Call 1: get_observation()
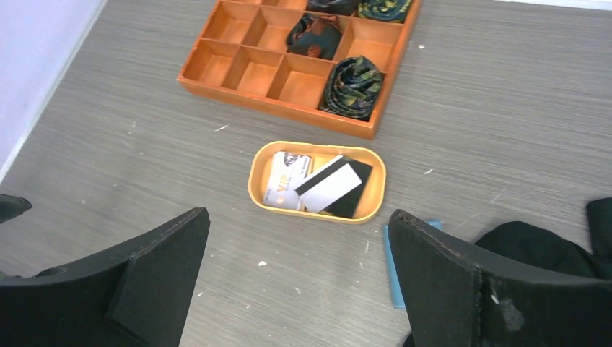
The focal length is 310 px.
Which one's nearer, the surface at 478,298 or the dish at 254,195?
the surface at 478,298
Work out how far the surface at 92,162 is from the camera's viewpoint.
585 mm
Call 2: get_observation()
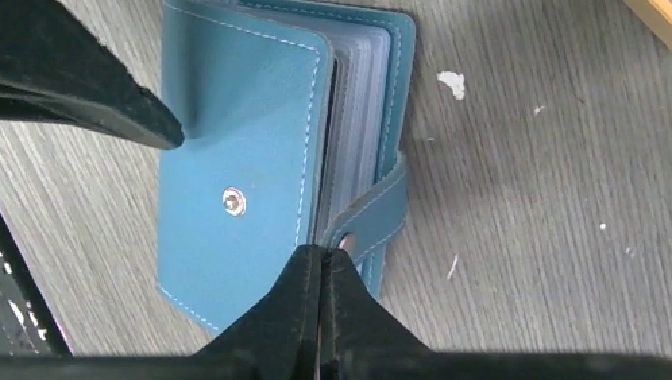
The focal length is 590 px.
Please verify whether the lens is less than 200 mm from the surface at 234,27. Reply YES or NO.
YES
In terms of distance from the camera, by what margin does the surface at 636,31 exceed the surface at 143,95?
29 mm
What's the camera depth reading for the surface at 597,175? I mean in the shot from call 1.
391 mm
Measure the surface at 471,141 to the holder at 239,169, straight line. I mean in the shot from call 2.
75 mm
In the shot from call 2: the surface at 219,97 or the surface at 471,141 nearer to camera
the surface at 219,97
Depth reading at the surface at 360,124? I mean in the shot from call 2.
167 mm
